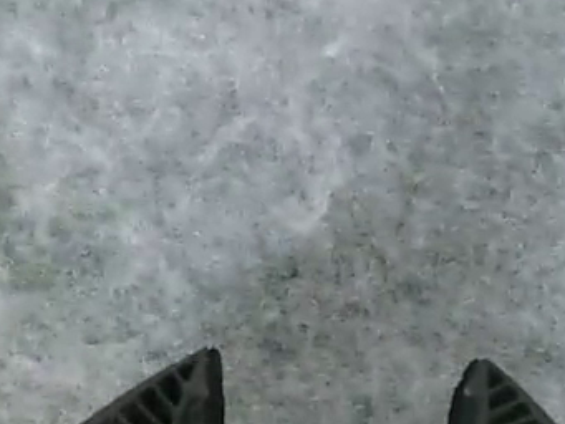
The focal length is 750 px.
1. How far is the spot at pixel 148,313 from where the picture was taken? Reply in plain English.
In this image, the depth of the spot at pixel 148,313 is roughly 16.5 centimetres.
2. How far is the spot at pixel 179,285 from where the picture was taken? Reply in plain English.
In this image, the depth of the spot at pixel 179,285 is roughly 16.7 centimetres.
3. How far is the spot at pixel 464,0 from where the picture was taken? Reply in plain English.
In this image, the depth of the spot at pixel 464,0 is roughly 18.8 centimetres.
